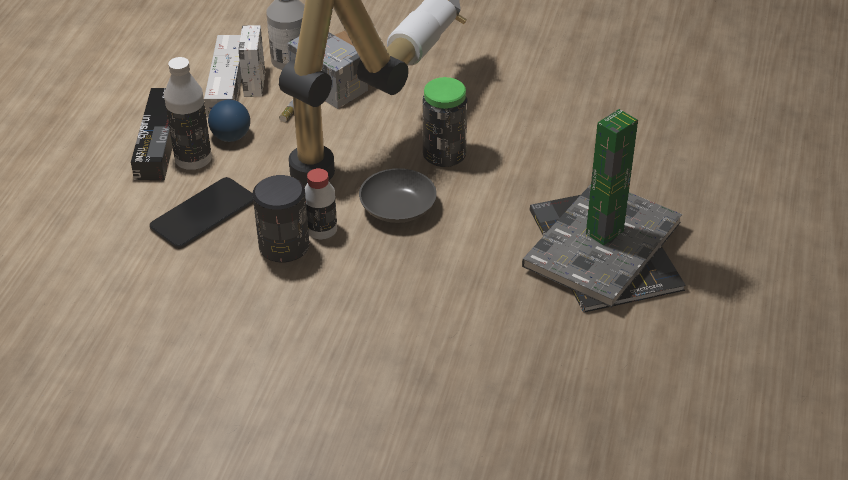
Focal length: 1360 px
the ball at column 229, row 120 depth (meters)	2.12
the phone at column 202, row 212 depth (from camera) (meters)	2.03
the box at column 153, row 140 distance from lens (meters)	2.11
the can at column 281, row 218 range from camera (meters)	1.90
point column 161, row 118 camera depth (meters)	2.15
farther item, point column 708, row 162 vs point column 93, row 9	point column 93, row 9
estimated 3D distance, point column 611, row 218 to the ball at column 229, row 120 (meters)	0.62
